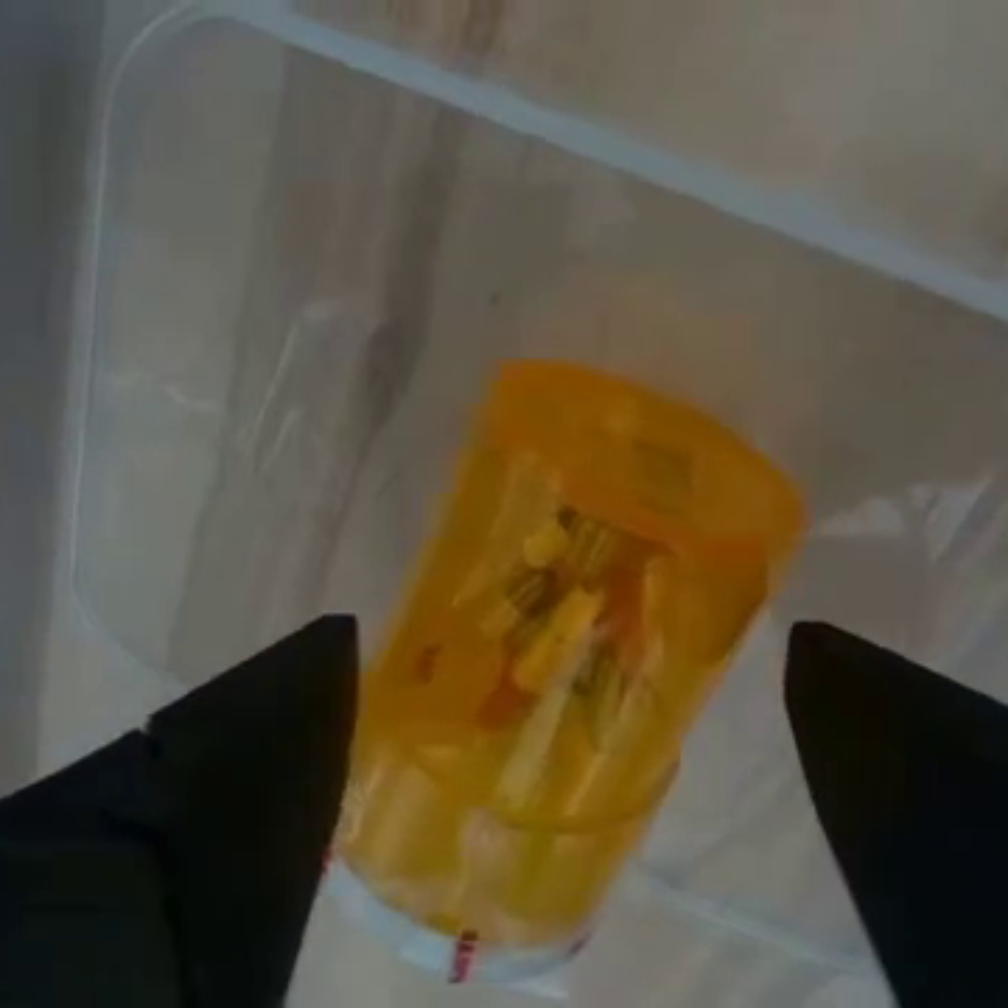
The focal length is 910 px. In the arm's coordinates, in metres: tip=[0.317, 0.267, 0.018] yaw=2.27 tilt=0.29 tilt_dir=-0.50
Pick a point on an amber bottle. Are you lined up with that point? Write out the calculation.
Amber bottle: at (572, 676)
Where the gripper would land: (592, 672)
Gap right in the image ≈ -0.002 m
Gap up in the image ≈ 0.001 m
Image right, in the arm's axes = (cos(yaw), sin(yaw)) = (cos(2.27), sin(2.27)) = (-0.644, 0.765)
Image up, in the arm's axes = (-sin(yaw), cos(yaw)) = (-0.765, -0.644)
Move = gap right × image right + gap up × image up = -0.002 × (-0.644, 0.765) + 0.001 × (-0.765, -0.644) = (0.001, -0.002) m
New position = tip + move = (0.317, 0.267) + (0.001, -0.002) = (0.318, 0.265) m
Length of the move = √(0.001² + (-0.002)²) = 0.002 m
Lined up (within 0.02 m)? 0.002 < 0.02, so yes
